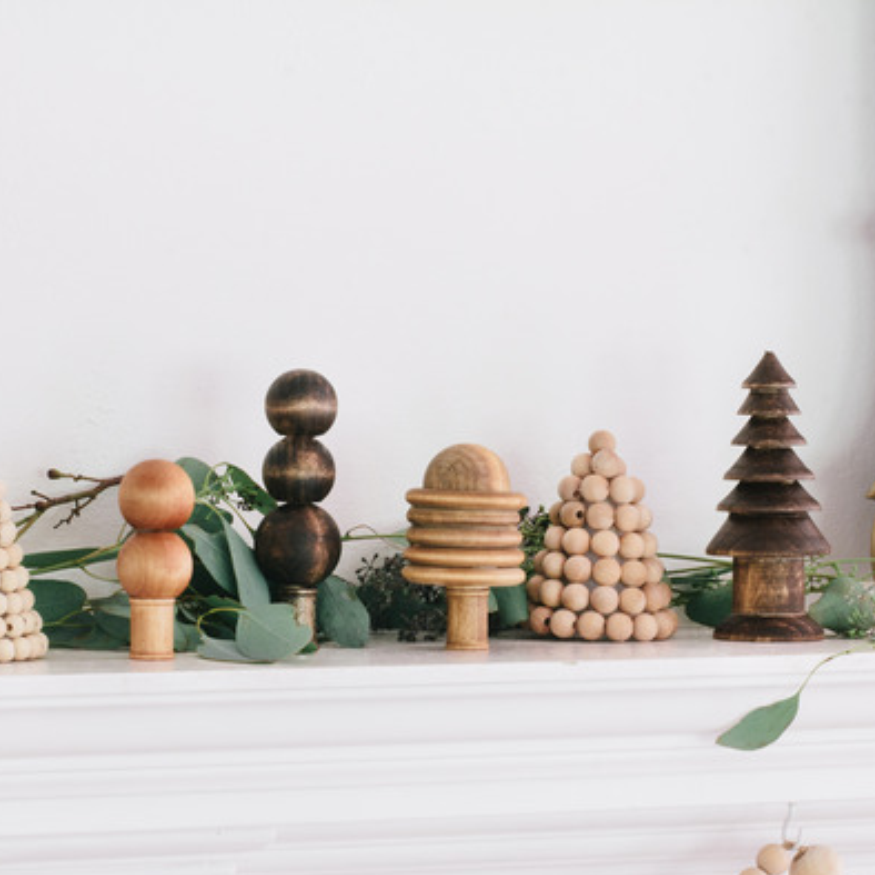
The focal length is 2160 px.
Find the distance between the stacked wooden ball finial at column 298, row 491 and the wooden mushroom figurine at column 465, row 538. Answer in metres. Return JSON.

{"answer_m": 0.102}

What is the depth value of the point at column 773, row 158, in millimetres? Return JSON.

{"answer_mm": 1424}

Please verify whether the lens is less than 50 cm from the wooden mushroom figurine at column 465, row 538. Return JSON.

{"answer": false}

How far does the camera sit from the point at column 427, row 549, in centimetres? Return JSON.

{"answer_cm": 121.7}

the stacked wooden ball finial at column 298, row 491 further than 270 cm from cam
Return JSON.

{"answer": false}

